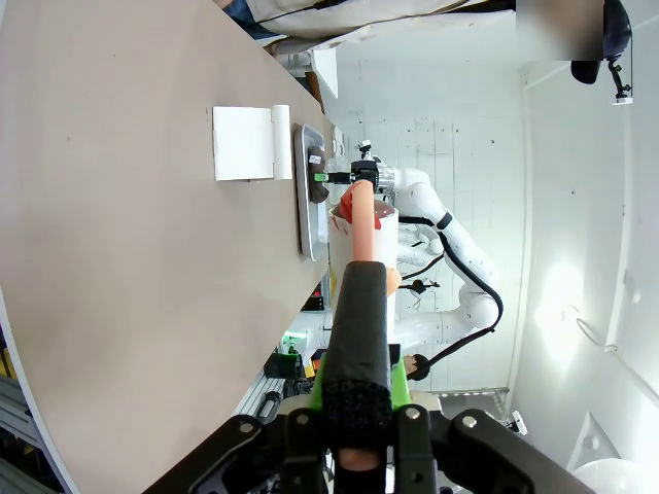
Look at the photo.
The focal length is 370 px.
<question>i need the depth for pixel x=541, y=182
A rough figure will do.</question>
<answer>3.2 m</answer>
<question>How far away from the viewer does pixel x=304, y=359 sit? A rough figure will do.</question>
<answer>1.2 m</answer>
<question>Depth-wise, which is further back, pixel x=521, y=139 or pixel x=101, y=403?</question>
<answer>Pixel x=521, y=139</answer>
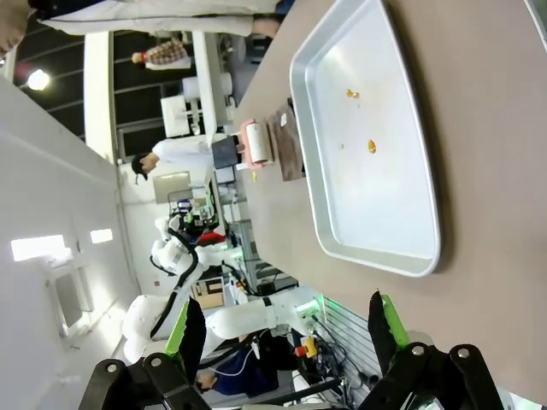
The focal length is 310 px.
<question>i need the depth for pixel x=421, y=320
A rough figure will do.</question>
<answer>0.4 m</answer>
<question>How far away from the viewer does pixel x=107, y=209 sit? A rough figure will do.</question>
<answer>4.8 m</answer>
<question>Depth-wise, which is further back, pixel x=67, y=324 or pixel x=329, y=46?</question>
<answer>Pixel x=67, y=324</answer>
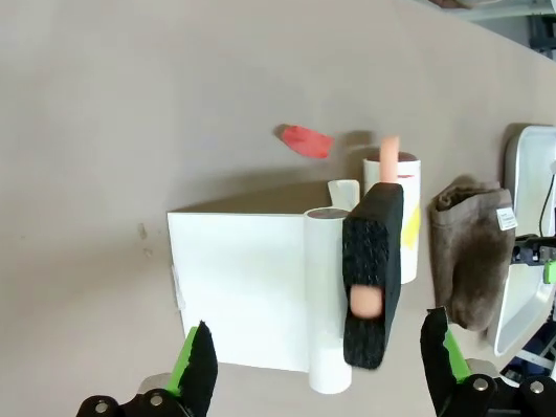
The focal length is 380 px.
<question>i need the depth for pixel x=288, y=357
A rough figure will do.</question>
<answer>0.2 m</answer>
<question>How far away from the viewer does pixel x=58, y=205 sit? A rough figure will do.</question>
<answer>0.2 m</answer>
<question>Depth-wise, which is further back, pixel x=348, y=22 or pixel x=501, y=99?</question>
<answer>Pixel x=501, y=99</answer>
